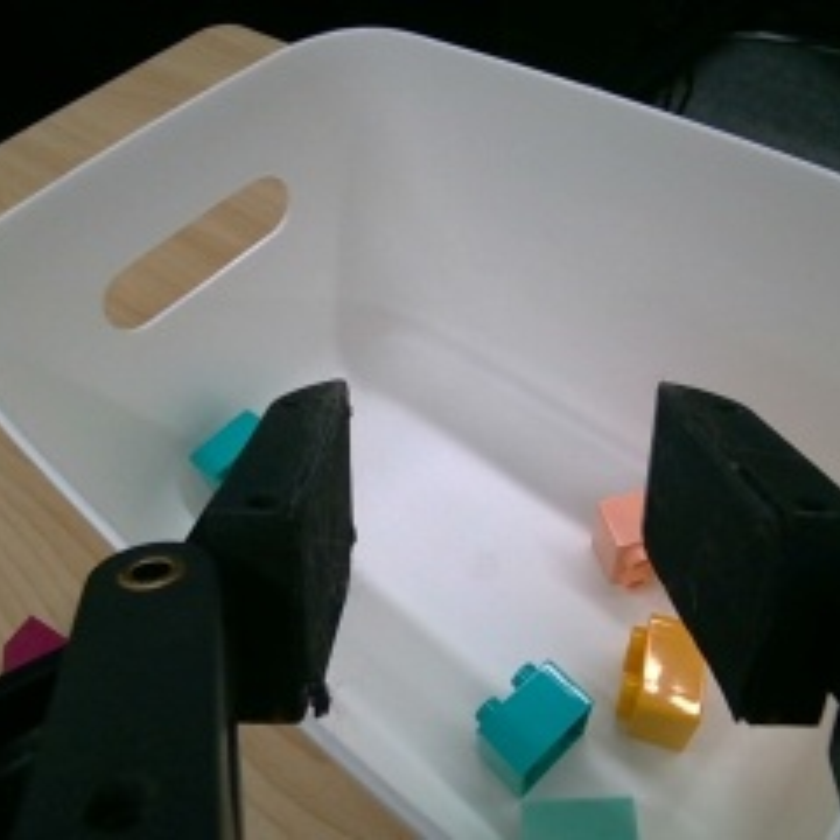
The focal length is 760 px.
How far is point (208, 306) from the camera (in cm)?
28.8
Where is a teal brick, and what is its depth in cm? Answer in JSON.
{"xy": [533, 722], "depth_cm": 22.2}
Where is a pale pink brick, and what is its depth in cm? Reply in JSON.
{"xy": [621, 537], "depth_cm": 26.4}
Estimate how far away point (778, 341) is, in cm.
23.4
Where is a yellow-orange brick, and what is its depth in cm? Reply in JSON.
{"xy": [659, 680], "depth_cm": 22.8}
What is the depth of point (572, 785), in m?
0.24
